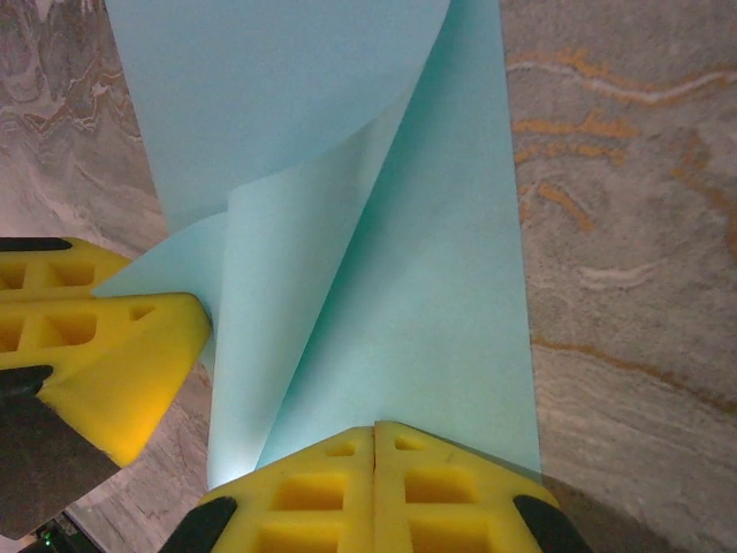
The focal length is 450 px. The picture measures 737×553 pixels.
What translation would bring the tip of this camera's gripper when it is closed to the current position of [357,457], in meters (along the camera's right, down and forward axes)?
(-0.003, -0.005, -0.017)

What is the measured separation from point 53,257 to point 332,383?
0.078 m

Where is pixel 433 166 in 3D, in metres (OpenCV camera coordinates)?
(0.010, -0.017, 0.068)

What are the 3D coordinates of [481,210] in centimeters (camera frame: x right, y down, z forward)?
(1.6, -1.0, 6.6)

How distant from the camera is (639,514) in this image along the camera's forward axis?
0.064 meters

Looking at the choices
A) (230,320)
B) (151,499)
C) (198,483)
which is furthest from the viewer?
(151,499)

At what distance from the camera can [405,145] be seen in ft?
0.230

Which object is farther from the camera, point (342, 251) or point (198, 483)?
point (198, 483)

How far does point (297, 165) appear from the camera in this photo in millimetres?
84

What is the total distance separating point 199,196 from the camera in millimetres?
112

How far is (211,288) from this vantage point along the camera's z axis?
0.112 m

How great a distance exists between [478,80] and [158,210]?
0.100 m

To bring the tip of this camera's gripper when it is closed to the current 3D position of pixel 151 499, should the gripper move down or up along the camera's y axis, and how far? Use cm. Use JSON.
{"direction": "down", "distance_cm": 7.1}

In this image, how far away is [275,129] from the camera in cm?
8.9

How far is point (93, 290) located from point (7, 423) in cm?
3.1

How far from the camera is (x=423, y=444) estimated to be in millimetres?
81

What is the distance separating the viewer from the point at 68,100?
14.5 centimetres

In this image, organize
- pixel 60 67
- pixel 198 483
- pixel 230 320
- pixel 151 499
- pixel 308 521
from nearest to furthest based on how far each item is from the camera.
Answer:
pixel 308 521 → pixel 230 320 → pixel 60 67 → pixel 198 483 → pixel 151 499

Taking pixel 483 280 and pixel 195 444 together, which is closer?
pixel 483 280

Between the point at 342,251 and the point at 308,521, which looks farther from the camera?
the point at 342,251

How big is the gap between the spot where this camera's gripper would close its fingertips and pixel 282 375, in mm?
26

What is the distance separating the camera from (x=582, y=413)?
2.57 inches

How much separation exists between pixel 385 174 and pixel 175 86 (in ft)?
0.211

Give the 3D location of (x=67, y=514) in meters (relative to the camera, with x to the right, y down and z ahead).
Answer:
(-0.254, 0.199, 0.373)

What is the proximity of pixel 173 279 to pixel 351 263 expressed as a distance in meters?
0.052

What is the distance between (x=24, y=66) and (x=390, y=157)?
164 millimetres

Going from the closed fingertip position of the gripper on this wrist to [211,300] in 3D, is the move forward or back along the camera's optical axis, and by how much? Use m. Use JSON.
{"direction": "forward", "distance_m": 0.021}
